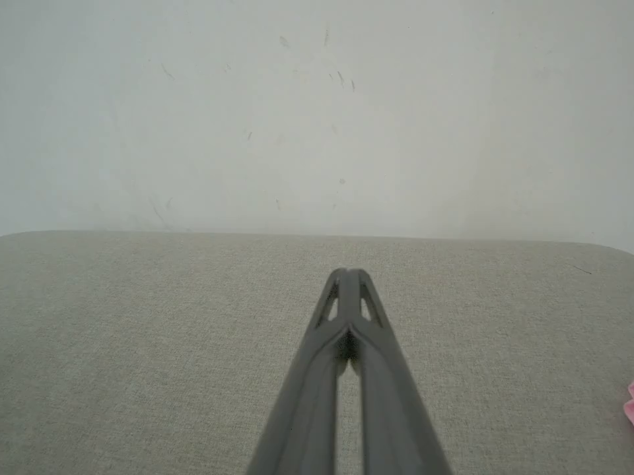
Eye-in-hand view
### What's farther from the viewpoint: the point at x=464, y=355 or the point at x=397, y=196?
Looks like the point at x=397, y=196.

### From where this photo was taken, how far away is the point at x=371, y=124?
Roughly 19.8 inches from the viewpoint.

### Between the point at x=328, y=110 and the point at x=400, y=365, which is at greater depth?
the point at x=328, y=110

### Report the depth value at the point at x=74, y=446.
9.2 inches, roughly.

